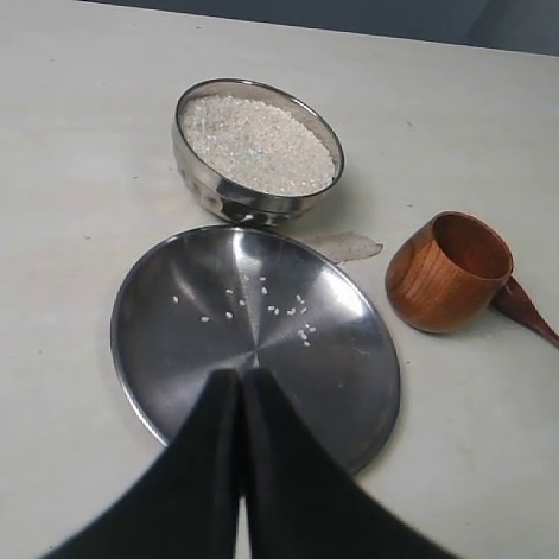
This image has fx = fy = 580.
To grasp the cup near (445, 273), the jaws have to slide right.
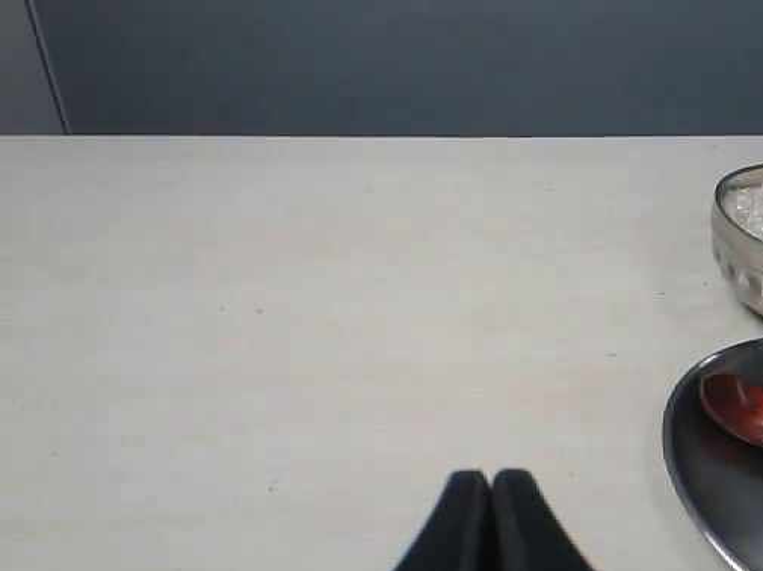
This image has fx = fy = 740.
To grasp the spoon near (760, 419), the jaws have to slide right.
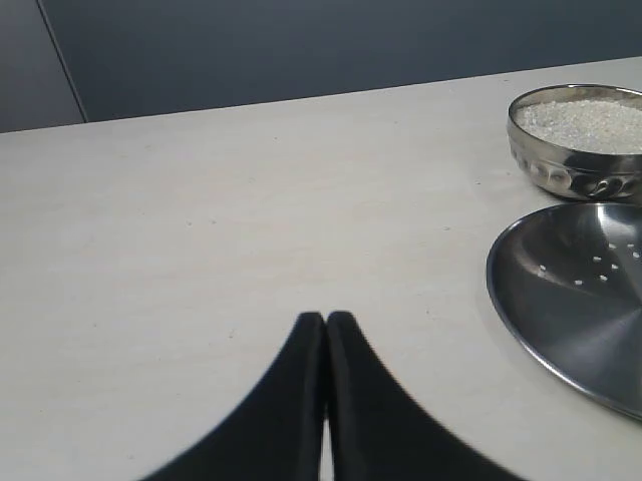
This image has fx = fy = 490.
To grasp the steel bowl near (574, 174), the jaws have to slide right.
